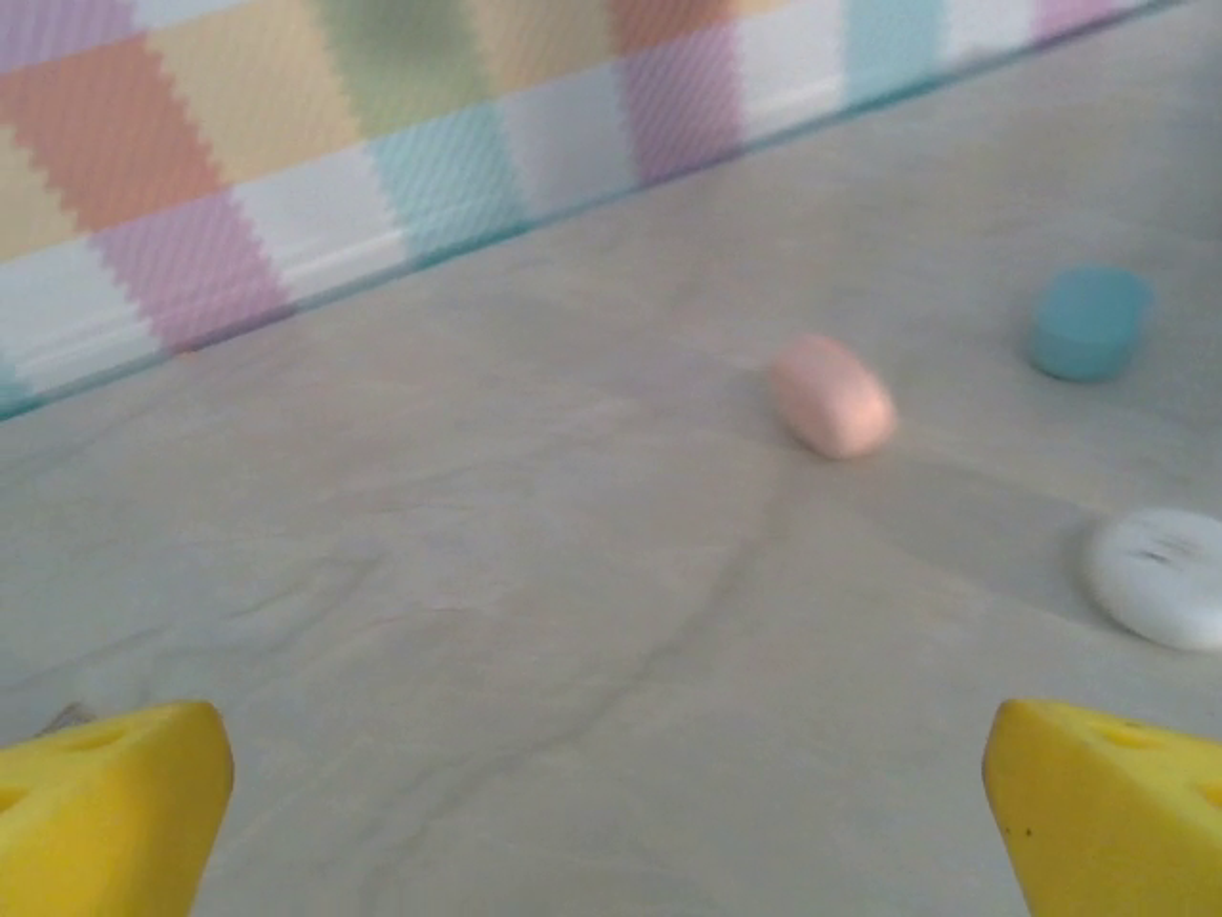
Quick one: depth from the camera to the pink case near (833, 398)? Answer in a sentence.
The distance from the camera to the pink case near (833, 398) comes out to 11.5 in.

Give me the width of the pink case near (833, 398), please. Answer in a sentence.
A grasp on the pink case near (833, 398) requires a jaw opening of about 2.2 in.

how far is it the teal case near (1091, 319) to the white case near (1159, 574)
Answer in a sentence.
The teal case near (1091, 319) and the white case near (1159, 574) are 4.8 in apart.

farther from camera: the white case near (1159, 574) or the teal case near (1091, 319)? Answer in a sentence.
Between the white case near (1159, 574) and the teal case near (1091, 319), the one lying at greater depth is the teal case.

